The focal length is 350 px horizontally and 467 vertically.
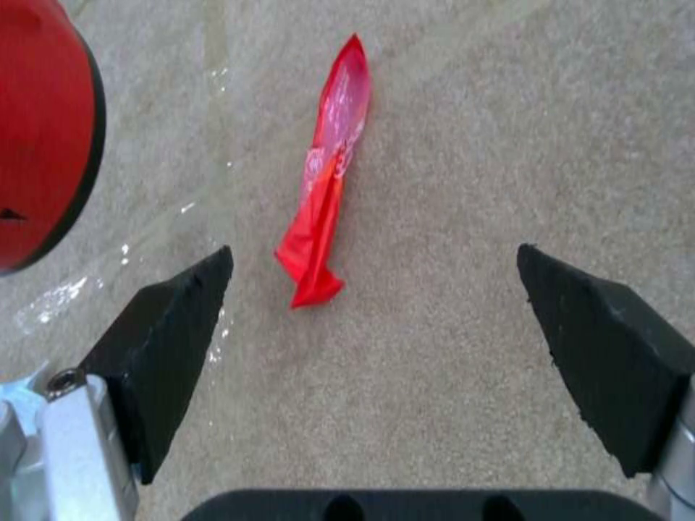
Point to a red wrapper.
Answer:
(326, 187)

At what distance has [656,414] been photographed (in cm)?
7.4

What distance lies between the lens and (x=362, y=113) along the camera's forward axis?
351mm

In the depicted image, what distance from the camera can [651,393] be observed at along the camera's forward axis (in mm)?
75

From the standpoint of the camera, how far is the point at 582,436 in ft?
0.743

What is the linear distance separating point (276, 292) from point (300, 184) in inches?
3.73

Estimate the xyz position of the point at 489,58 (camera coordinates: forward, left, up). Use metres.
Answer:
(0.343, -0.137, 0.149)

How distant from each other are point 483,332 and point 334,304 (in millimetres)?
130

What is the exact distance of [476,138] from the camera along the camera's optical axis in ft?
1.057

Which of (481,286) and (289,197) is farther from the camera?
(289,197)

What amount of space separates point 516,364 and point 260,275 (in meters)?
0.247

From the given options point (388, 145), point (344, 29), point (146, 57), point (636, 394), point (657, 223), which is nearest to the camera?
point (636, 394)

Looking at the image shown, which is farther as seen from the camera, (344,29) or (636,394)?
(344,29)

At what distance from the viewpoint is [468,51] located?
1.167 ft

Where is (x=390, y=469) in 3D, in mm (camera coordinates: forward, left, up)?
(264, -31, -118)

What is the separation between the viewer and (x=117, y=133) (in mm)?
582

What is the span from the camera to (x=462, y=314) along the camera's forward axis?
0.279 metres

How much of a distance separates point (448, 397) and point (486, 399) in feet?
0.089
